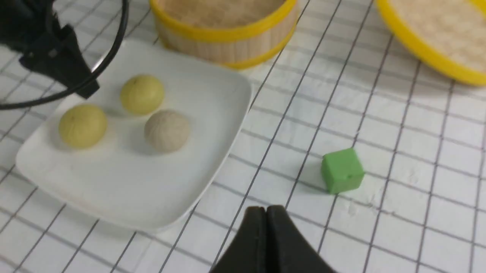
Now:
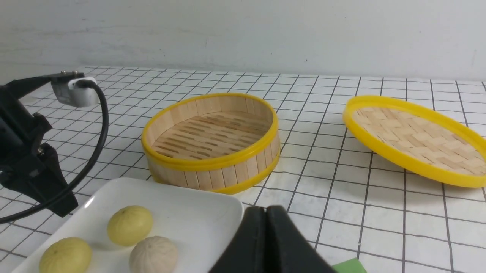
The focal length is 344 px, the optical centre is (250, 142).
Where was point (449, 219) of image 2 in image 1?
[448, 115]
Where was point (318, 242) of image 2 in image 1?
[319, 127]
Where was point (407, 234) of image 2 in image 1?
[404, 126]
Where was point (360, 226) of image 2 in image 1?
[362, 114]
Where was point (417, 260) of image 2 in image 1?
[407, 152]
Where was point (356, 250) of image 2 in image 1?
[353, 137]
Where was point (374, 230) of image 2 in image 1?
[374, 120]
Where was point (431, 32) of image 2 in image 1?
out of view
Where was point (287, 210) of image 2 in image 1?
[294, 91]
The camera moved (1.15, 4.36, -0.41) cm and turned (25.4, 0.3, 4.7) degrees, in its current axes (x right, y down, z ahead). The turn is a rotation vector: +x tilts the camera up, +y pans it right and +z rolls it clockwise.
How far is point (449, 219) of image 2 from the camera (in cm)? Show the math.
In image 1: (448, 115)
Lens distortion: small
With the camera's turn undone = (448, 115) rotated by (-25.4, -0.3, -4.7) degrees = (460, 255)
Disparity in y = 255 - 219 = 36 px
Pixels from centre = 255 - 142 = 113 px
Depth = (focal length · move down - pixels from centre · move ahead) / disparity = (344 · 4.36 - 113 · (-0.41)) / 36 = (1499.84 - (-46.33)) / 36 = 1546.17 / 36 = 42.9 cm
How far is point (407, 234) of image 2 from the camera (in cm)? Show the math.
In image 1: (404, 126)
Lens distortion: small
With the camera's turn undone = (404, 126) rotated by (-25.4, -0.3, -4.7) degrees = (418, 272)
Disparity in y = 272 - 234 = 38 px
Pixels from centre = 272 - 142 = 130 px
Depth = (focal length · move down - pixels from centre · move ahead) / disparity = (344 · 4.36 - 130 · (-0.41)) / 38 = (1499.84 - (-53.3)) / 38 = 1553.14 / 38 = 40.9 cm
